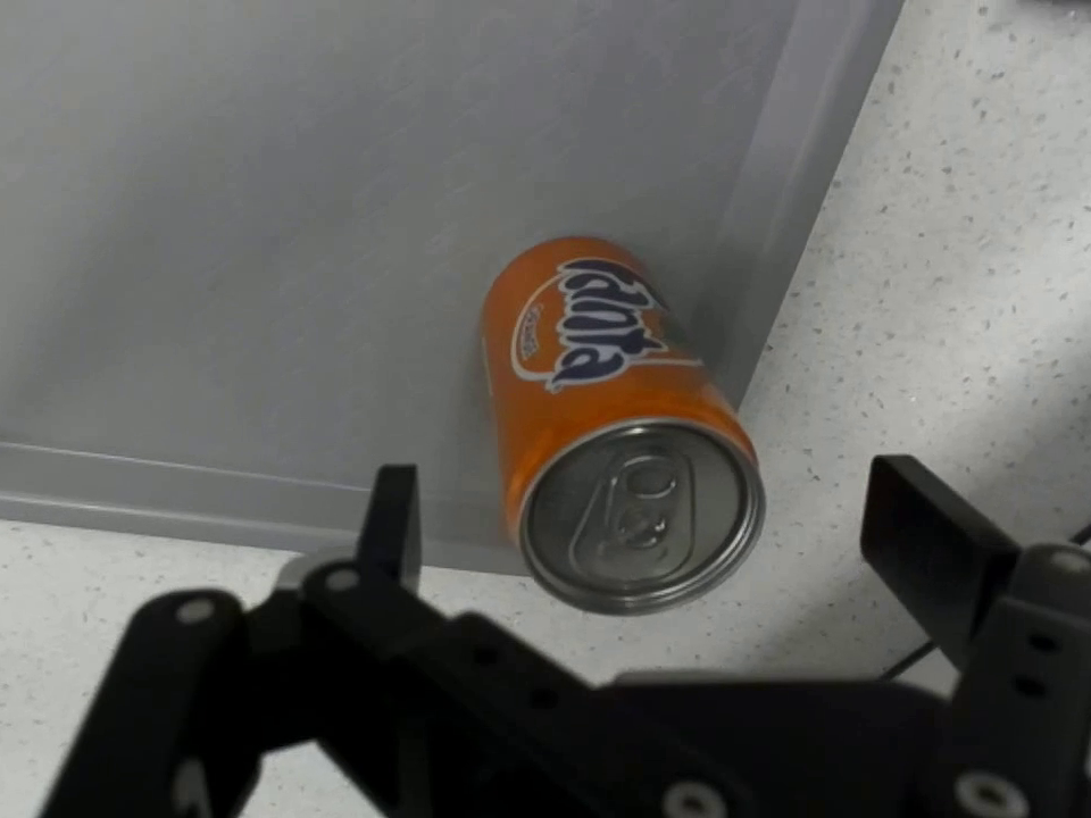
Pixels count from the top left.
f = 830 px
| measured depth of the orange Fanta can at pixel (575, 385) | 18 centimetres |
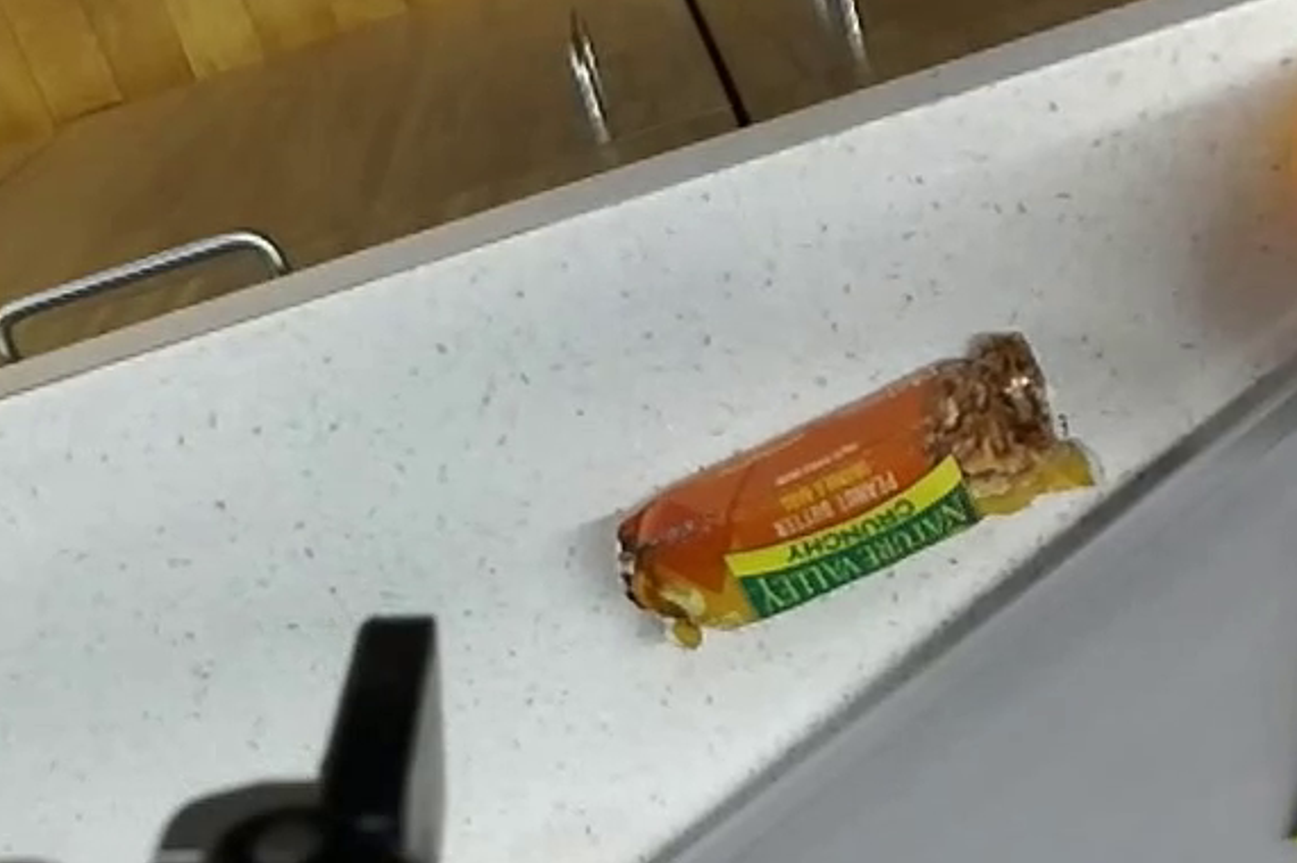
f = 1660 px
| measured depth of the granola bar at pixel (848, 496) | 44 centimetres |
